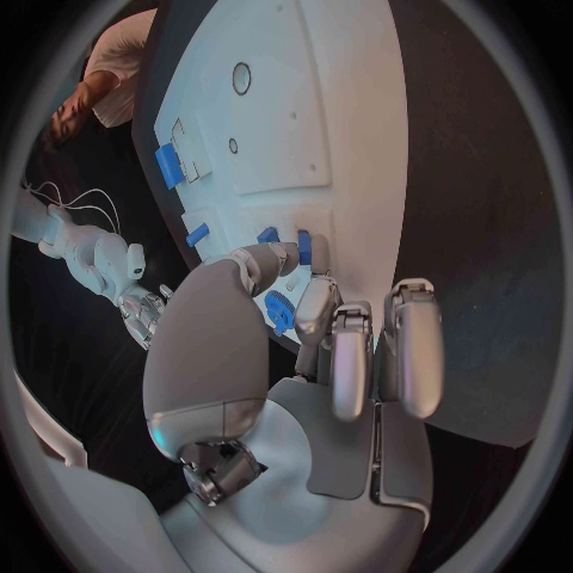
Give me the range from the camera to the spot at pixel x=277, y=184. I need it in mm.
122 millimetres
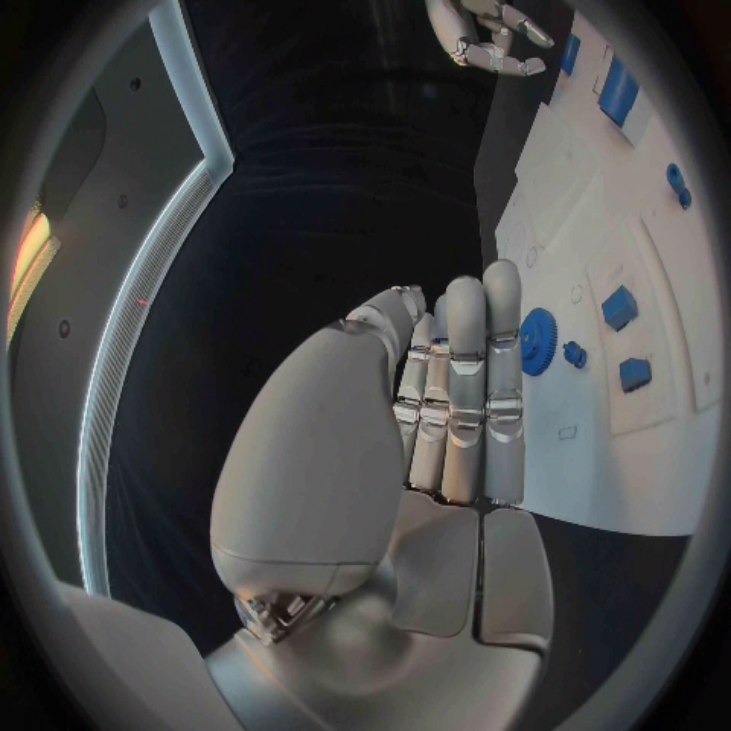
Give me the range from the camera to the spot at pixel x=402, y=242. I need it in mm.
752 millimetres
